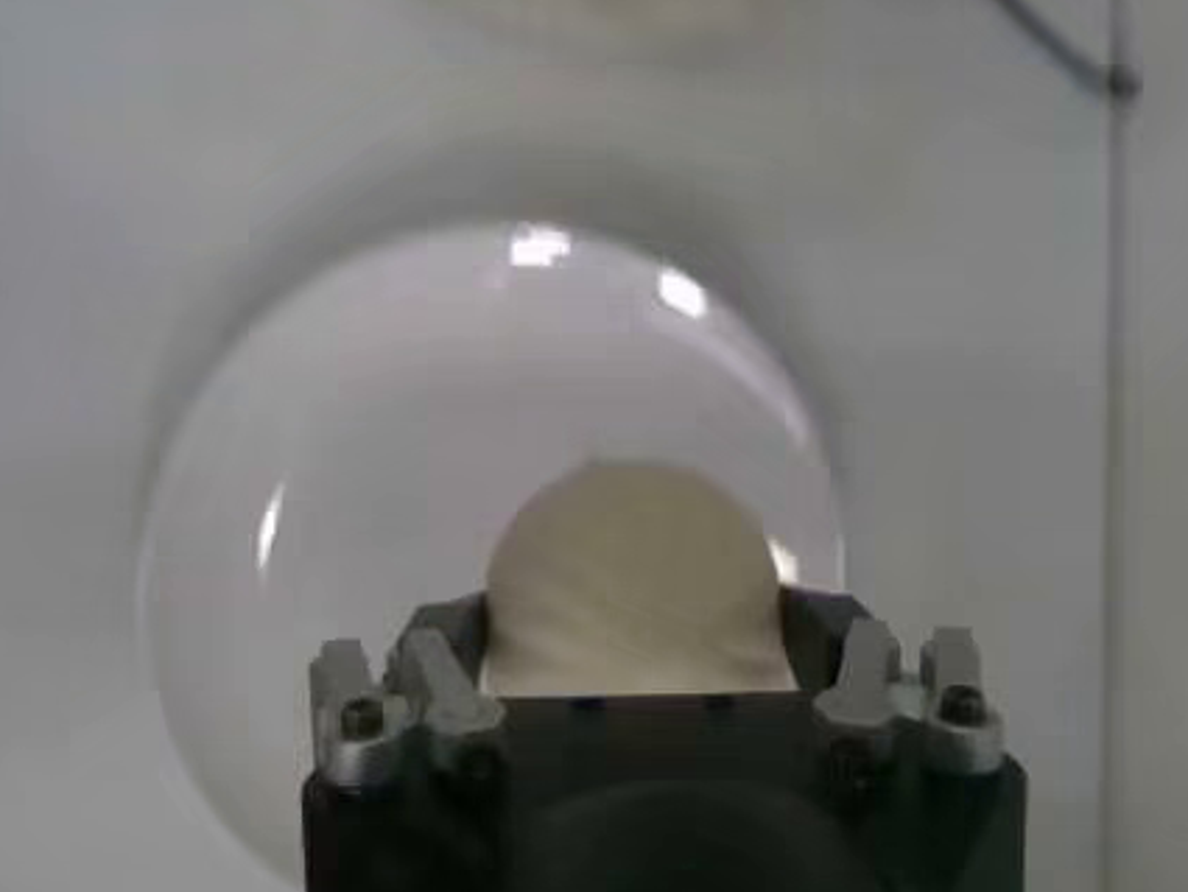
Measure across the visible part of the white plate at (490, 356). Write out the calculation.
True size ~ 29.9 cm
Edge pixels: (151, 659), (753, 338)
Apparent size = sqrt((753 - 151)**2 + (659 - 338)**2) = 682 px
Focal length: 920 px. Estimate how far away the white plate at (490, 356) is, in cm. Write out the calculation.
Depth = focal length * true size / apparent size = 920 * 29.9 / 682 = 40.3 cm
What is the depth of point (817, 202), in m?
0.47
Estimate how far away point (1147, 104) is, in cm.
51.1
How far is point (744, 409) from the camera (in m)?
0.45
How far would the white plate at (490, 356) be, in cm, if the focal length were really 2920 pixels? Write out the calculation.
Depth = focal length * true size / apparent size = 2920 * 29.9 / 682 = 128.0 cm
